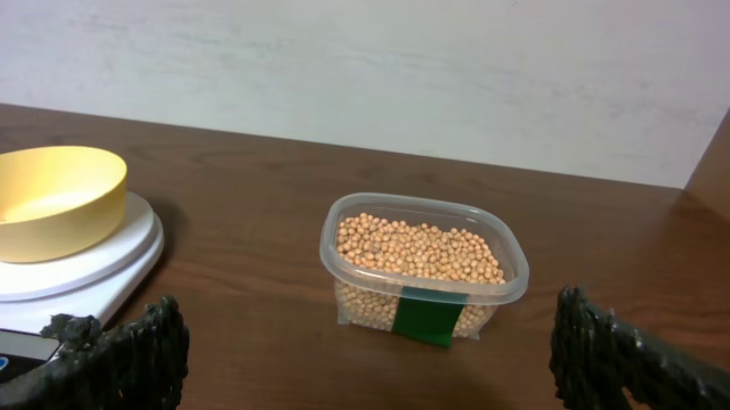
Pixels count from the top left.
[request] tcp to the pale yellow bowl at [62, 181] along the approach axis, how far
[reply] 22.8 cm
[request] Looking down the gripper's axis, how far ahead of the tips is the green label?
[reply] 14.6 cm
[request] Is the green label left or right of the robot hand?
[reply] Right
[request] remaining fingertip advance to the white scale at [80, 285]?
[reply] 14.5 cm
[request] gripper to the pale yellow bowl: go left or go right?
[reply] Left
